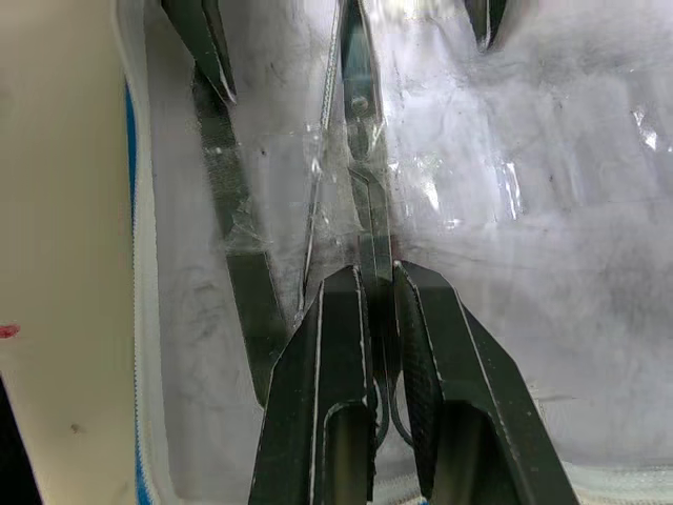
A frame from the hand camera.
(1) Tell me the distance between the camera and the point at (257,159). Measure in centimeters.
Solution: 11.7 cm
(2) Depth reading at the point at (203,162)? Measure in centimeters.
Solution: 11.8 cm
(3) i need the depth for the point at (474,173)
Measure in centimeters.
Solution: 11.1 cm
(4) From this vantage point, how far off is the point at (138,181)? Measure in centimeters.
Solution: 11.9 cm
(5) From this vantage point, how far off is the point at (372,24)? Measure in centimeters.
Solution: 11.9 cm
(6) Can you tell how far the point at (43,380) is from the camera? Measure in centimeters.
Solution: 11.9 cm
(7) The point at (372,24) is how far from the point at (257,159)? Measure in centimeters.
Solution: 5.2 cm
